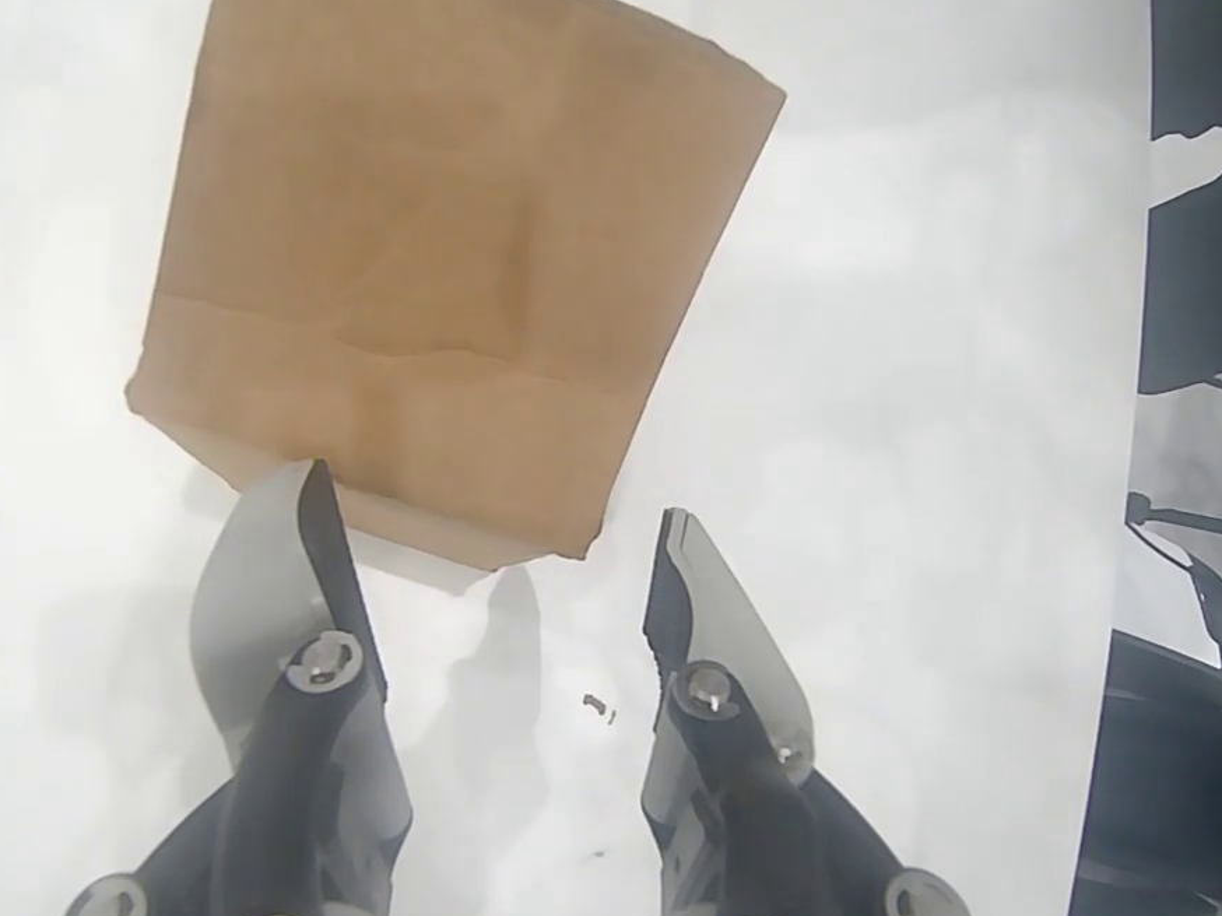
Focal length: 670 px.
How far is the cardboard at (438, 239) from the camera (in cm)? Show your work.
True span ≈ 8.5 cm
Endpoints: (185, 131), (671, 340)
Span in the image = √((671 − 185)² + (340 − 131)²) = 529 px
Distance = focal length × true span ÷ span in the image = 670 × 8.5 ÷ 529 = 10.8 cm
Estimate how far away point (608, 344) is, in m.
0.12
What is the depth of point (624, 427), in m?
0.12
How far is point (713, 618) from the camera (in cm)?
10.4
